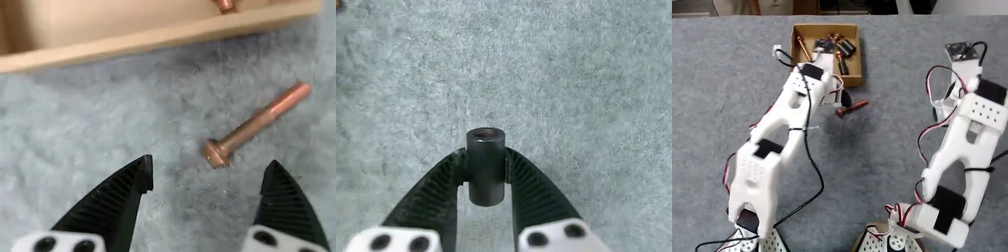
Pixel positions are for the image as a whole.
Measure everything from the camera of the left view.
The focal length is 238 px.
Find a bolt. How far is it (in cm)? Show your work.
Pixel: (252, 126)
Endpoints: (206, 159), (308, 94)
Size in the image = sqrt((308 - 206)^2 + (159 - 94)^2) = 121 px
True size ≈ 7.1 cm
Depth = focal length * true size / size in the image = 238 * 7.1 / 121 = 14.0 cm
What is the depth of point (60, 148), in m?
0.145
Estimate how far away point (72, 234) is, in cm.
7.5
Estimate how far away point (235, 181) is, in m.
0.151
